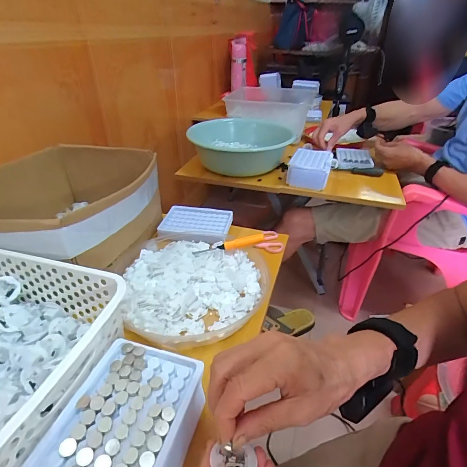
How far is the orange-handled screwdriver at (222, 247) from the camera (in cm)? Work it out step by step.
Edge pixels: (192, 254), (264, 237)
Physical size across the view ≈ 12.5 cm
Size in the image = √((264 − 192)² + (254 − 237)²) = 74 px
Focal length ≈ 310 px
Depth = focal length × physical size ÷ size in the image = 310 × 12.5 ÷ 74 = 52.4 cm
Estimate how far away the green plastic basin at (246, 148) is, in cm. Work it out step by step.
Edge pixels: (186, 134), (295, 139)
Physical size across the view ≈ 32.1 cm
Size in the image = √((295 − 186)² + (139 − 134)²) = 109 px
Depth = focal length × physical size ÷ size in the image = 310 × 32.1 ÷ 109 = 91.3 cm
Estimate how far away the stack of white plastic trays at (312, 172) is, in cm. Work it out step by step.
Edge pixels: (287, 165), (330, 172)
Physical size across the view ≈ 11.1 cm
Size in the image = √((330 − 287)² + (172 − 165)²) = 44 px
Depth = focal length × physical size ÷ size in the image = 310 × 11.1 ÷ 44 = 78.2 cm
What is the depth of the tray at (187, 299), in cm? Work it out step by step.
Edge pixels: (126, 294), (266, 294)
Physical size across the view ≈ 22.0 cm
Size in the image = 266 − 126 = 140 px
Depth = focal length × physical size ÷ size in the image = 310 × 22.0 ÷ 140 = 48.7 cm
